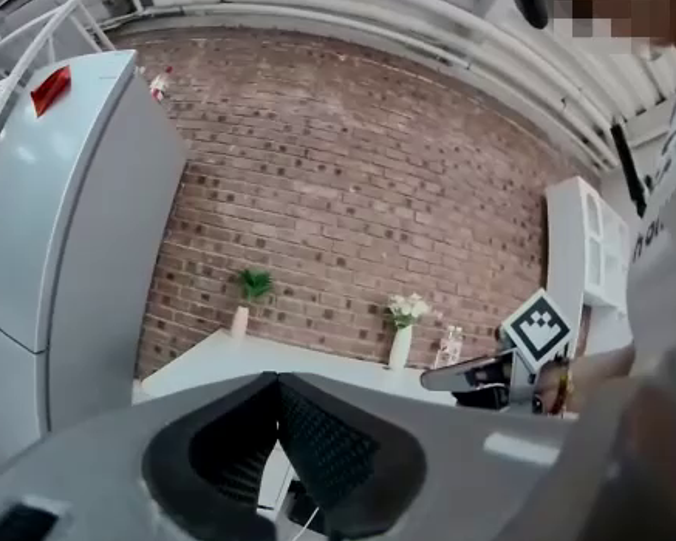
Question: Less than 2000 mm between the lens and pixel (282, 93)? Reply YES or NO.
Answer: YES

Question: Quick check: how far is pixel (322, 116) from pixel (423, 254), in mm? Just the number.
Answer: 811

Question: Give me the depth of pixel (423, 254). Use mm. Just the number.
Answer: 1119

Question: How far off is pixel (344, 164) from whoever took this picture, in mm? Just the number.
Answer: 1041

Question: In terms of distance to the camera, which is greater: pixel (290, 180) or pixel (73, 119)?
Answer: pixel (290, 180)

